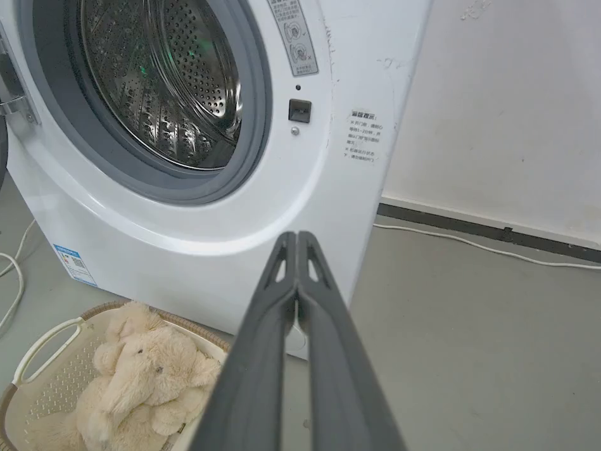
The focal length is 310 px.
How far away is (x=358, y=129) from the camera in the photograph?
0.953 ft

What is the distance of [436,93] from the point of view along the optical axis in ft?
2.464

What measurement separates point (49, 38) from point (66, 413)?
53.0cm

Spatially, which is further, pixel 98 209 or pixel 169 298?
pixel 169 298

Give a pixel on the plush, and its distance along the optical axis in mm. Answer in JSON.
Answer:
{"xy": [142, 378], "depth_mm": 408}

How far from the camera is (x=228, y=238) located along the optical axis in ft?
1.510

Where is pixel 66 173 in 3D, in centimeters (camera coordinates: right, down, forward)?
(-38.4, -8.5, 48.6)

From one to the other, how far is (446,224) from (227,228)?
718mm

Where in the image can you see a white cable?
(19, 290)

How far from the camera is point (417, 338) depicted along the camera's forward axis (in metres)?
0.670

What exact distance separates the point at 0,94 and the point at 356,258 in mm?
532

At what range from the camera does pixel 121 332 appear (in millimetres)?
486

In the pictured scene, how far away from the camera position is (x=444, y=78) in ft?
2.388

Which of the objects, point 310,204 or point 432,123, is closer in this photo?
point 310,204

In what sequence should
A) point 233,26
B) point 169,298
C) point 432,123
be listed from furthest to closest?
point 432,123, point 169,298, point 233,26

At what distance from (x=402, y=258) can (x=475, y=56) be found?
50.5cm

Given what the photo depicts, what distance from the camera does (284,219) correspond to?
1.286 ft

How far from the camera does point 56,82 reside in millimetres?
401

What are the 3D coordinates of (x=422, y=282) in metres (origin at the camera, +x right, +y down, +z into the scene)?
(0.303, 0.142, 0.789)
